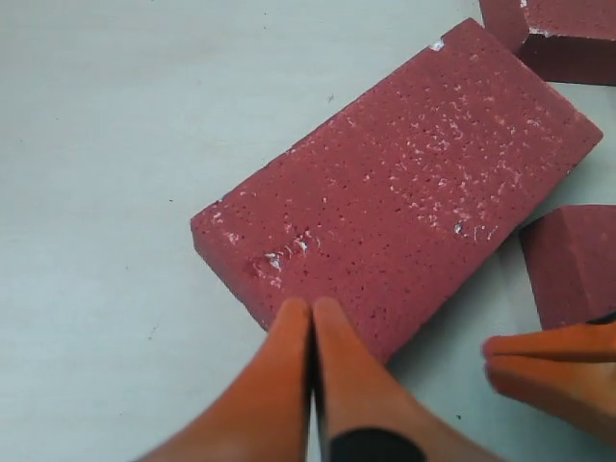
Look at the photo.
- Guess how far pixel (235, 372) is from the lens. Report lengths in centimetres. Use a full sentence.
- The range from the camera to pixel (235, 372) is 26.9 centimetres.
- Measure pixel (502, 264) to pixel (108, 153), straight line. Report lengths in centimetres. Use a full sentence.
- distance from pixel (502, 264) to pixel (108, 153) is roughly 27.1 centimetres
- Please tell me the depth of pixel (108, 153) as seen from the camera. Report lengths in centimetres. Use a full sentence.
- The estimated depth of pixel (108, 153) from the camera is 30.7 centimetres.
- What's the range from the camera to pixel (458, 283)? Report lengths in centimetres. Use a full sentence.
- The depth of pixel (458, 283) is 24.4 centimetres.
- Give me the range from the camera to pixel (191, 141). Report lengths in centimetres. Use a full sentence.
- Pixel (191, 141) is at a depth of 31.9 centimetres.
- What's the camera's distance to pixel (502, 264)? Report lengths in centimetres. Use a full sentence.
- Pixel (502, 264) lies at roughly 32.2 centimetres from the camera.
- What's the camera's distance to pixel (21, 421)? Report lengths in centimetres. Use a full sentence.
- Relative to the camera, pixel (21, 421) sits at a depth of 24.4 centimetres.
